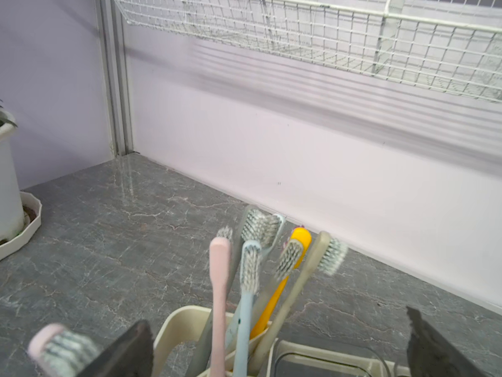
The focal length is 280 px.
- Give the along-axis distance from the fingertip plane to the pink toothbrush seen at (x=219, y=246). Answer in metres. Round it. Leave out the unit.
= 0.05
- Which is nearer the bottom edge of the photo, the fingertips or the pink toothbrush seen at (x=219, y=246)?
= the fingertips
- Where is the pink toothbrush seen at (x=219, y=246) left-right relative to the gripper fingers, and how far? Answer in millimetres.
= left by 29
